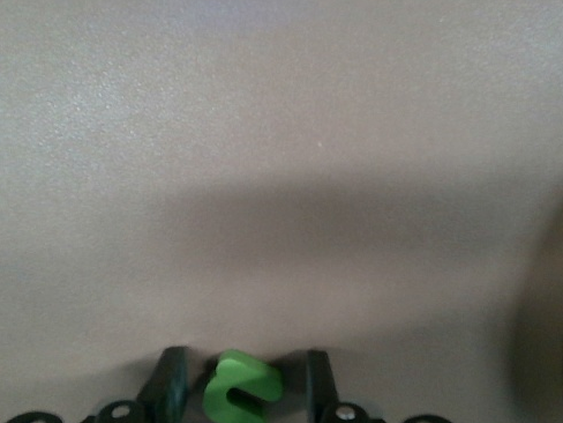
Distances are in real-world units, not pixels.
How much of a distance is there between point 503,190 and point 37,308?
0.542 ft

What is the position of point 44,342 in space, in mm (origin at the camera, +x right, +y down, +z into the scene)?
(-82, 45, 153)

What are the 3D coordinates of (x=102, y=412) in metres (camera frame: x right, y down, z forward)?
(-0.046, 0.052, 0.114)

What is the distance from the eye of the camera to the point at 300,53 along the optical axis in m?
0.147

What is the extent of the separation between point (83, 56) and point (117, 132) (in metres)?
0.026

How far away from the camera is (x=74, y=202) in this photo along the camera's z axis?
148 millimetres

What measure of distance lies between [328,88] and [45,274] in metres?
0.114

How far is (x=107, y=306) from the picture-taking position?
152 millimetres

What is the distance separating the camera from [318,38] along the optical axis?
0.146 m

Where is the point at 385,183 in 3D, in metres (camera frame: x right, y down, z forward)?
(0.035, -0.010, 0.152)

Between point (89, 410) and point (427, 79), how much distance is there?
164 millimetres

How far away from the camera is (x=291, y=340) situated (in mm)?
156

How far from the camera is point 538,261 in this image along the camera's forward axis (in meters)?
0.156

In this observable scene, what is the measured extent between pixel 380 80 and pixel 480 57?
0.114 ft

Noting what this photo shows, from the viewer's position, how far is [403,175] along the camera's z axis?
15.2 centimetres

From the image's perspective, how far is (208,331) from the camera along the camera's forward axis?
155 millimetres

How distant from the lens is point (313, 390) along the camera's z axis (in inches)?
5.05

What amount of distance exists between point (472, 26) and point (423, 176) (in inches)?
2.05
